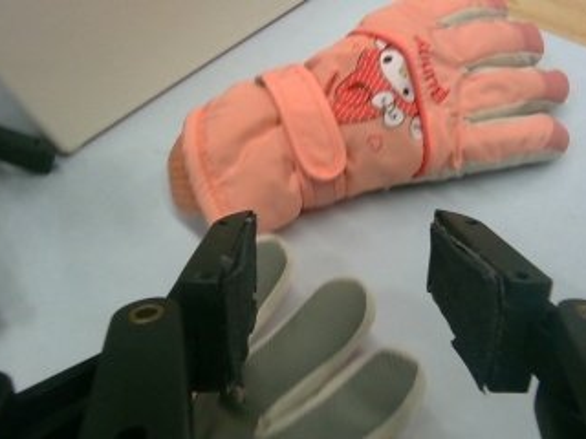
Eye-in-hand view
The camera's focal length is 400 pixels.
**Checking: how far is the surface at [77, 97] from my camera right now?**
23.9 cm

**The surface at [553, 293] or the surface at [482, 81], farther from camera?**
the surface at [482, 81]

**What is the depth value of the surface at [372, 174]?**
18.3 cm

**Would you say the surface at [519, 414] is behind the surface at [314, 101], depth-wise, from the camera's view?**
no

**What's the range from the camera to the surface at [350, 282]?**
14.5 cm

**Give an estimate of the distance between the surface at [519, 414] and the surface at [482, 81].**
15.2 cm

